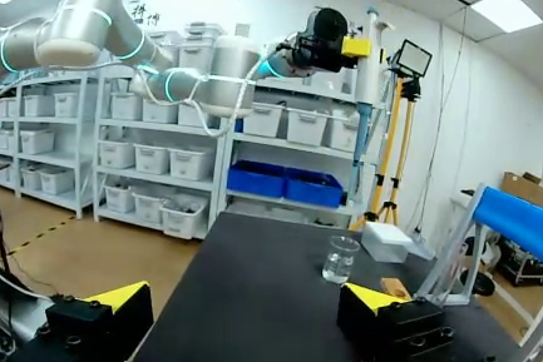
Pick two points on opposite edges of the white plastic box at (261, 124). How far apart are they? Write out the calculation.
True span ≈ 22.3 cm
Edge pixels: (259, 136), (265, 105)
Span in the image = sqrt((265 - 259)^2 + (136 - 105)^2) = 32 px
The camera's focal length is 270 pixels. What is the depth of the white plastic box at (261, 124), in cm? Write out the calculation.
Distance from the camera = focal length * true span / span in the image = 270 * 22.3 / 32 = 188.2 cm
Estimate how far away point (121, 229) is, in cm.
216.7
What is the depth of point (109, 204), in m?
2.249
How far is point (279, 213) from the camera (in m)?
2.259
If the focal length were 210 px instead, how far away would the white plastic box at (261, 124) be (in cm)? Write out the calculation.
Distance from the camera = focal length * true span / span in the image = 210 * 22.3 / 32 = 146.3 cm
